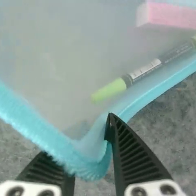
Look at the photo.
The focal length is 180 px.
Depth reading at the green-capped pen @ [156, 66]? A rough figure will do.
Answer:
approx. 17cm
How far away does the surface at [69, 73] sit from the point where this was shot? A rough figure will do.
Answer:
approx. 16cm
Estimate, in the real 3D scene, the distance from the surface at [156, 130] to the green-capped pen @ [156, 66]. A rough figure will do.
Answer:
approx. 6cm
Is the surface at [152, 187] more remote from the camera than the surface at [131, 42]?
Answer:
nope
